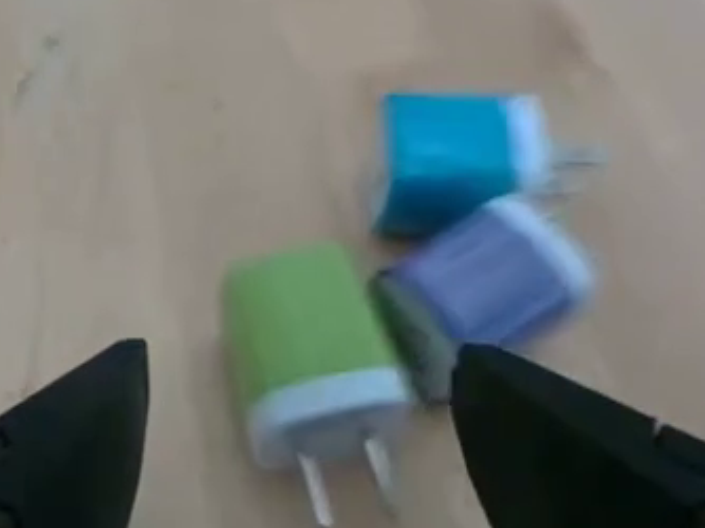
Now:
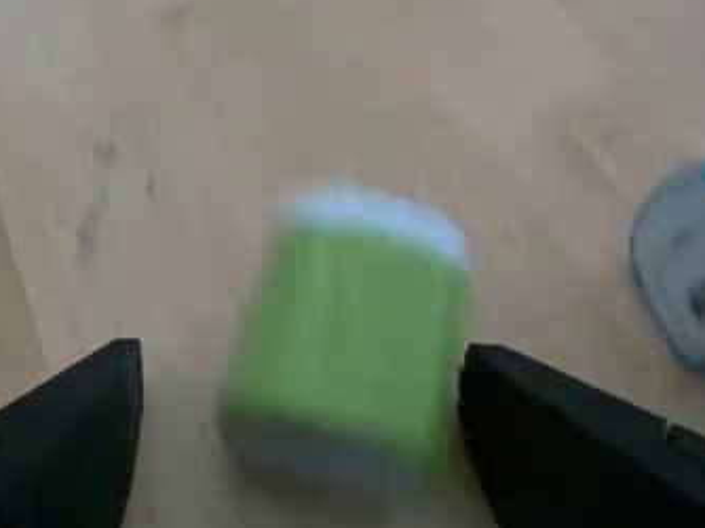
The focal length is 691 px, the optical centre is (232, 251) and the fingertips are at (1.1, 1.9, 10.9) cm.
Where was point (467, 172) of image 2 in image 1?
[291, 98]
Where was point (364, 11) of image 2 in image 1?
out of view
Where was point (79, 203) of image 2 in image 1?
[23, 68]
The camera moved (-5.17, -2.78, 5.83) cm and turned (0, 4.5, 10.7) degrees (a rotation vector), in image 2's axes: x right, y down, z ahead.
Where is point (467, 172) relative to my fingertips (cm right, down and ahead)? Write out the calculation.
In image 1: (291, 98)
Lens distortion: small
With the camera's turn undone = (291, 98) rotated by (0, -4.5, -10.7) degrees = (208, 95)
Disparity in x = 208 - 467 = -259 px
Pixels from centre = 208 - 232 = -24 px
Depth = (focal length × move right - pixels from centre × move ahead) / disparity = (691 × (-5.17) - (-24) × 5.83) / (-259) = (-3572.47 - (-139.92)) / (-259) = -3432.55 / (-259) = 13.3 cm
Right of the camera = (x - centre x) × depth / focal length = (467 - 232) × 13.3 / 691 = 4.5 cm
Down from the camera = (y - centre y) × depth / focal length = (172 - 251) × 13.3 / 691 = -1.5 cm
Offset = (right, down, depth) - fingertips = (4.5, -1.5, 13.3) - (1.1, 1.9, 10.9) = (3.4, -3.4, 2.4) cm
If I closed now, would that point be between the fingertips? no
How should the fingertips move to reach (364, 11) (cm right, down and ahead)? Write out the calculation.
In image 1: out of view, so can't triangulate
Estimated depth ≈ 15.5 cm
Right of the camera = (x - centre x) × depth / focal length = (364 - 232) × 15.5 / 691 = 3.0 cm
Down from the camera = (y - centre y) × depth / focal length = (11 - 251) × 15.5 / 691 = -5.4 cm
Offset = (right, down, depth) - fingertips = (3.0, -5.4, 15.5) - (1.1, 1.9, 10.9) = (1.9, -7.3, 4.6) cm
If I closed now, would that point be between the fingertips? no
